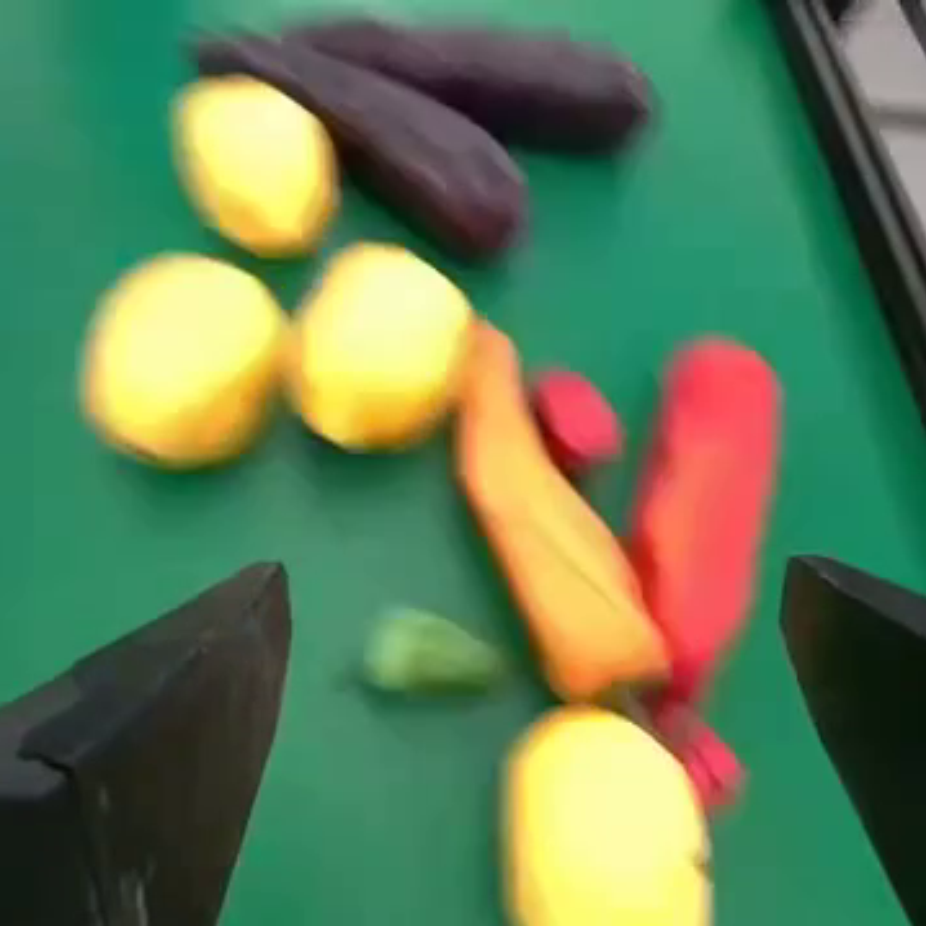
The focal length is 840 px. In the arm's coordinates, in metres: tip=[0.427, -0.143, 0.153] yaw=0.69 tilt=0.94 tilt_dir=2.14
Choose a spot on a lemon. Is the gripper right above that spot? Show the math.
Lemon: pixel (184, 346)
Spot straight below the gripper: (389, 817)
Gap right in the image ≈ -0.071 m
Gap up in the image ≈ 0.115 m
Image right, in the arm's axes = (cos(yaw), sin(yaw)) = (cos(0.69), sin(0.69)) = (0.771, 0.637)
Image up, in the arm's axes = (-sin(yaw), cos(yaw)) = (-0.637, 0.771)
Move = gap right * image right + gap up * image up = -0.071 * (0.771, 0.637) + 0.115 * (-0.637, 0.771) = (-0.128, 0.043) m
Goal = tip + move = (0.427, -0.143) + (-0.128, 0.043) = (0.299, -0.100) m
Length of the move = sqrt((-0.128)^2 + 0.043^2) = 0.135 m
Lined up (within 0.02 m)? 0.135 >= 0.02, so no
